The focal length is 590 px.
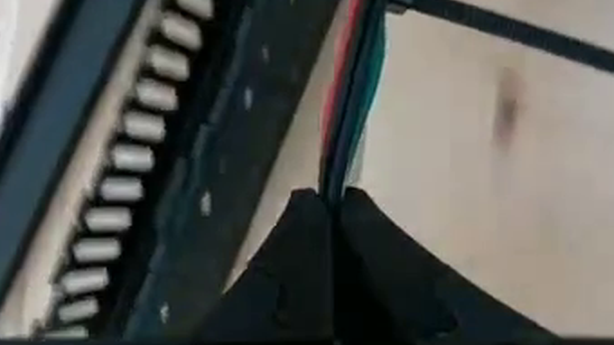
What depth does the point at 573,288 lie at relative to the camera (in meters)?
0.191

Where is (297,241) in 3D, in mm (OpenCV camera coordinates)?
(-2, 10, 85)

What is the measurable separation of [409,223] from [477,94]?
5.2 cm

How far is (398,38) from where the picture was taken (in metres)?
0.222

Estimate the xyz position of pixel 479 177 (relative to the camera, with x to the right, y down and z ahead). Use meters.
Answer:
(0.059, 0.002, 0.206)

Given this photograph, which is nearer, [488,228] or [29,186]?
[488,228]

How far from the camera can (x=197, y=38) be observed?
24.3 cm

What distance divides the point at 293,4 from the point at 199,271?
107mm

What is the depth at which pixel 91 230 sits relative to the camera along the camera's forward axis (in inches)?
9.29

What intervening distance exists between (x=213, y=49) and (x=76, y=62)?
0.088 metres

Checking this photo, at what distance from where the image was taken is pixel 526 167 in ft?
0.655

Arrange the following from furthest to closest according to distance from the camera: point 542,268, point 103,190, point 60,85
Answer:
point 60,85
point 103,190
point 542,268

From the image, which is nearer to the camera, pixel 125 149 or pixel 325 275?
pixel 325 275

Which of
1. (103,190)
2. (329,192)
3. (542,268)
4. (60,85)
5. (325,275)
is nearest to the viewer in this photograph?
(325,275)

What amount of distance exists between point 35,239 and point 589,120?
0.857 feet

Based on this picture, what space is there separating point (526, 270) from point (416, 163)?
5.1cm

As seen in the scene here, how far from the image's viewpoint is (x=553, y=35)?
0.198 meters

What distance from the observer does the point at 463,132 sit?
0.209m

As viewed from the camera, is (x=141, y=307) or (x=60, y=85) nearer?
(x=141, y=307)

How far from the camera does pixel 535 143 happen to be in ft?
0.652

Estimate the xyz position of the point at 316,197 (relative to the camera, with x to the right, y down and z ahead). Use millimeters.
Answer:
(2, 4, 103)

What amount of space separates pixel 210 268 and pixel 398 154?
0.085 meters

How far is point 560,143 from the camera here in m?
0.195
